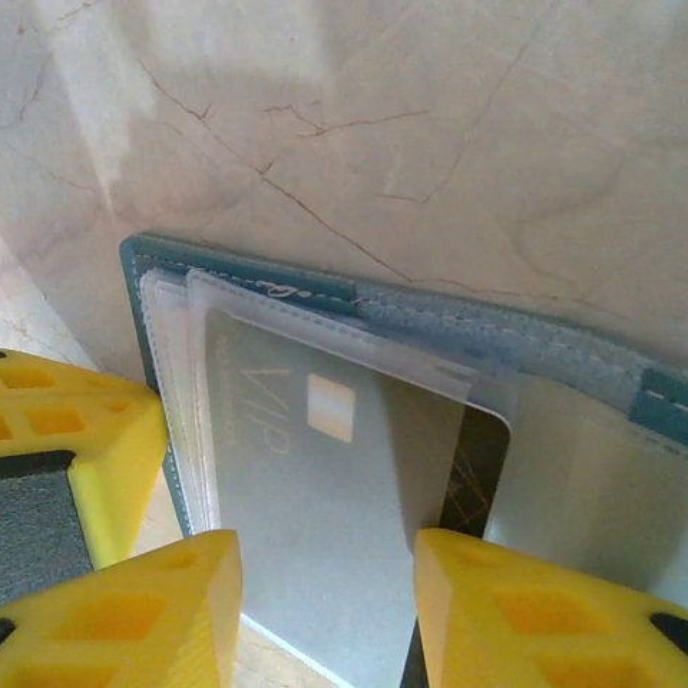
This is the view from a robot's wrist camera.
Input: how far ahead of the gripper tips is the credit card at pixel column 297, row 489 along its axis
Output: 0.8 in
